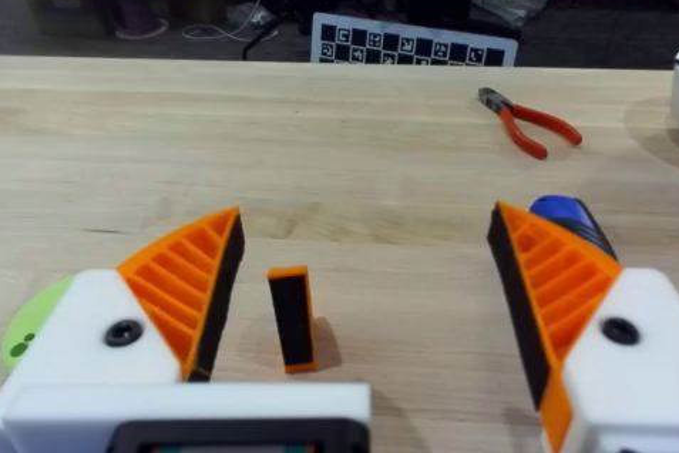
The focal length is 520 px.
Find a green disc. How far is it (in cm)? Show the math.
Location: (22, 329)
Edge pixels: (1, 360), (54, 282)
Size in the image = √((54 − 1)² + (360 − 282)²) = 94 px
Real size ≈ 5.6 cm
Distance from the camera = focal length × real size ÷ size in the image = 520 × 5.6 ÷ 94 = 31.0 cm
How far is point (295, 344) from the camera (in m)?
0.300
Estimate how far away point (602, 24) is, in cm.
307.2
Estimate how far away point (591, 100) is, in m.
0.574
